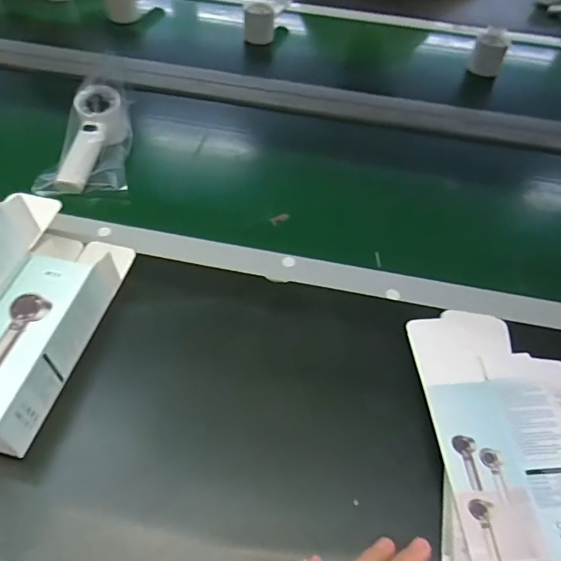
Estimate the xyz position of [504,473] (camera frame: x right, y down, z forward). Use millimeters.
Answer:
(179, 154, 384)

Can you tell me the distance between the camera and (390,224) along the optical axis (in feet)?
5.475

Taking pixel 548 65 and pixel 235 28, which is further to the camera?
pixel 548 65

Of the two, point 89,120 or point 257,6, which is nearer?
point 89,120

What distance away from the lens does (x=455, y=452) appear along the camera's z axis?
39.8 cm

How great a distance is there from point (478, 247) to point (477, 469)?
44.01 inches

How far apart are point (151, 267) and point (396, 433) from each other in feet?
0.993

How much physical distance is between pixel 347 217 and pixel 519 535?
1481mm

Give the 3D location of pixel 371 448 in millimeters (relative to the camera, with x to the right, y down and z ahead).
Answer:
(82, 150, 429)

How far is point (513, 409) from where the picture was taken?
0.421m

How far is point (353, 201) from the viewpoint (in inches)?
67.54

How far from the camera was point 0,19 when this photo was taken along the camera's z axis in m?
1.026

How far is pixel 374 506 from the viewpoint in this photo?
16.13 inches

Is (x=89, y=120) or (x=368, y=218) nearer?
(x=89, y=120)

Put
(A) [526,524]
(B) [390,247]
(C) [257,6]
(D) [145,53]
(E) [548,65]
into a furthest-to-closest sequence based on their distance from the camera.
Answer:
(B) [390,247]
(E) [548,65]
(D) [145,53]
(C) [257,6]
(A) [526,524]

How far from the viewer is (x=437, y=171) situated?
137.6 centimetres

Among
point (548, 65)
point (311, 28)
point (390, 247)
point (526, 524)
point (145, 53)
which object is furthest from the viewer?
point (390, 247)

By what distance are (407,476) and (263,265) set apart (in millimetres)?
259

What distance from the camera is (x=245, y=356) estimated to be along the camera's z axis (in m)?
0.477

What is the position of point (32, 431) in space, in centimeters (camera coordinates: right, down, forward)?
(-20.7, 12.6, 39.9)

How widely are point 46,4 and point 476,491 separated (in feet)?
3.868

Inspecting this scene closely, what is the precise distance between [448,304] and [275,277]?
20.2 centimetres

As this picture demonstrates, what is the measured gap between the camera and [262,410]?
0.465 m
